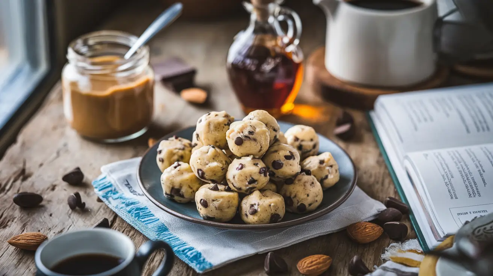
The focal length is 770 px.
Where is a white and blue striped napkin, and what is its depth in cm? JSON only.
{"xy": [209, 238], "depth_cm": 57.3}
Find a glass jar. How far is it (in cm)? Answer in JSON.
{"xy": [108, 87], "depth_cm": 69.7}
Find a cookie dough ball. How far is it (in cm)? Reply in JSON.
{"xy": [262, 207], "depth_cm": 55.3}
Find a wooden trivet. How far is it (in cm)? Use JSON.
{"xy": [355, 90], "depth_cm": 77.7}
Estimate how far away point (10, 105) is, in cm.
77.0
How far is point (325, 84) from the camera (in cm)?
79.4
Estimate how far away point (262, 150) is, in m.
0.568
